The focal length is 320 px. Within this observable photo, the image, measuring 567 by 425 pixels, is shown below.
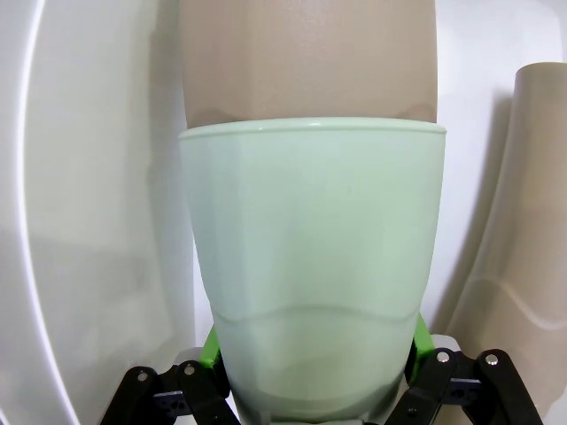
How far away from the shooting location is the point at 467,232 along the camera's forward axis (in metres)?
0.28

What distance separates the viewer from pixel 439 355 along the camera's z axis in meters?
0.09

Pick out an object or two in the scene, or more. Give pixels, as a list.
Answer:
- tan cup (309,57)

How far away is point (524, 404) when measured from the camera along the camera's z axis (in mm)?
63
